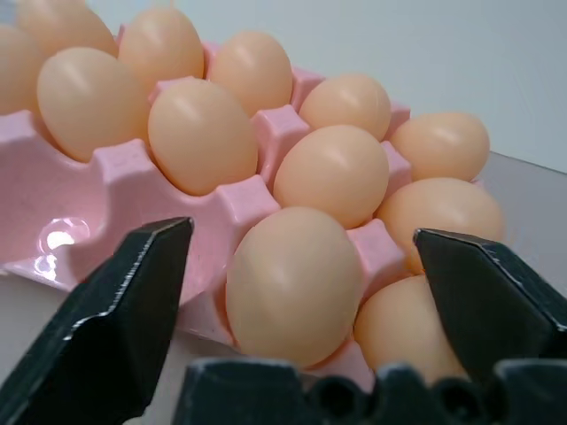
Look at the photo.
Camera-to-spot at pixel (144, 42) range? Measure in cm.
Answer:
The depth is 14.8 cm.
How much distance separates the camera from the spot at pixel (530, 312)? Measure in cm.
Answer:
Around 6.1 cm.
The spot at pixel (320, 328) and the spot at pixel (530, 312): distance? Measure in cm.
Answer:
Just about 4.4 cm.
Which one is more in the foreground, the spot at pixel (220, 200) or the spot at pixel (320, 328)?
Answer:
The spot at pixel (320, 328), it seems.
